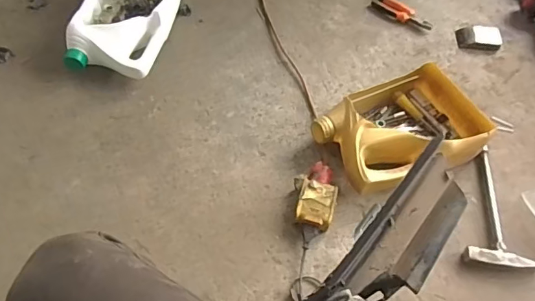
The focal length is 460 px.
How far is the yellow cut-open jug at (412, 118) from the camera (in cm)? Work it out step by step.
Edge pixels: (346, 178), (491, 119)
True span ≈ 31.0 cm
Span in pixels = √((491 - 346)² + (178 - 119)²) = 157 px
Distance = focal length · true span / span in pixels = 460 · 31.0 / 157 = 90.8 cm
